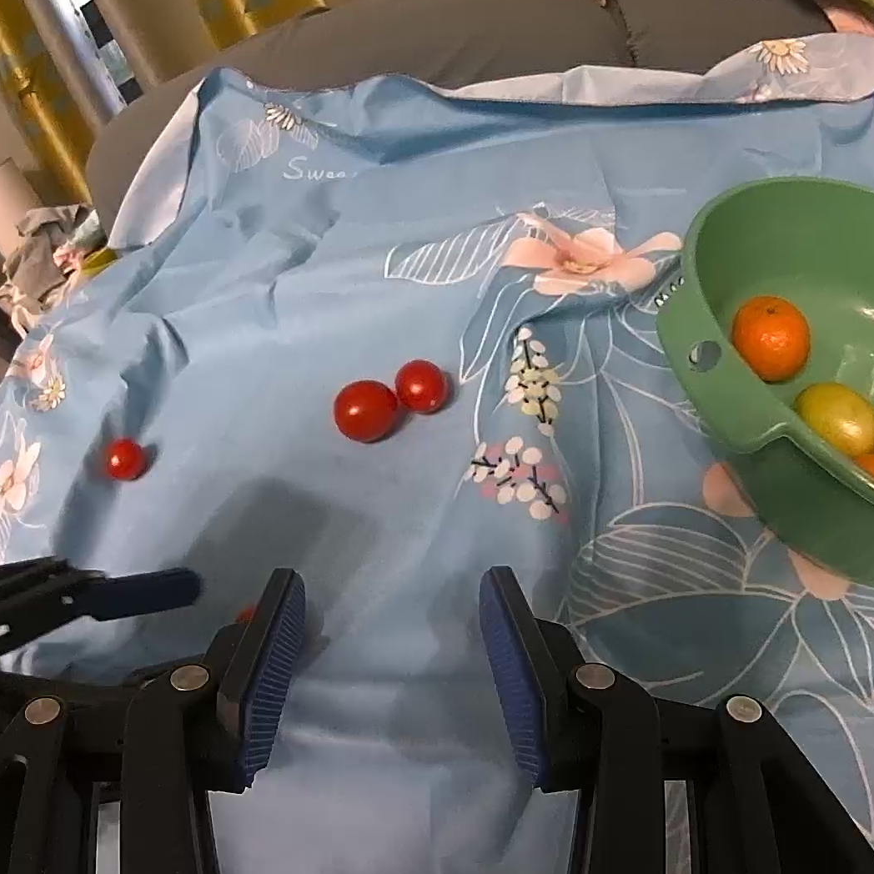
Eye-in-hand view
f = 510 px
How wide is the large red round tomato @ (364, 405), for grasping purposes? No need to be exact.
-> 31mm.
From the large red round tomato @ (364, 405), how far is the rough yellow fruit @ (831, 409)?
a. 328mm
b. 213mm
-> b.
